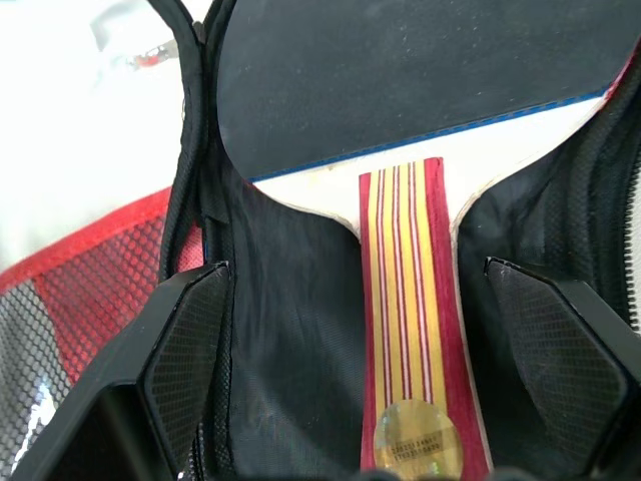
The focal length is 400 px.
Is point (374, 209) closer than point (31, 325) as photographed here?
Yes

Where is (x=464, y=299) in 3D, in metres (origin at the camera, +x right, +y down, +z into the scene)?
(0.039, 0.015, 0.103)

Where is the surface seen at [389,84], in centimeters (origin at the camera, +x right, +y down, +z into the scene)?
(2.5, -5.2, 13.2)

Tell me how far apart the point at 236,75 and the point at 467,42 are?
0.089 m

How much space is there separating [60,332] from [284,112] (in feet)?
0.426

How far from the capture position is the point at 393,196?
117 mm

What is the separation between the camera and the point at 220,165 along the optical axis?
6.20 inches

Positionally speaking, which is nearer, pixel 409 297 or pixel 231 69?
pixel 409 297

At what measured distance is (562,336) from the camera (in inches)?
2.88

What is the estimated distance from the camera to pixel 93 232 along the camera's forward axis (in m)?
0.174

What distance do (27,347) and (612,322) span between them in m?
0.201

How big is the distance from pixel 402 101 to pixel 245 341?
0.313ft

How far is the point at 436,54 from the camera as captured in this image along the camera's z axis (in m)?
0.126

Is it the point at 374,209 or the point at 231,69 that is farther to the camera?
the point at 231,69

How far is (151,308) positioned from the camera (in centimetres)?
7.4

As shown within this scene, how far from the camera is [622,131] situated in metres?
0.107

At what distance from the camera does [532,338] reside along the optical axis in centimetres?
8.3

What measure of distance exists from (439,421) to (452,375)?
0.012 m

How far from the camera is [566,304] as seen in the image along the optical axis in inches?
2.83

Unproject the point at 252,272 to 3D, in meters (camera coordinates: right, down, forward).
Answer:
(-0.022, 0.011, 0.143)

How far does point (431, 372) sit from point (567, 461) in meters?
0.033
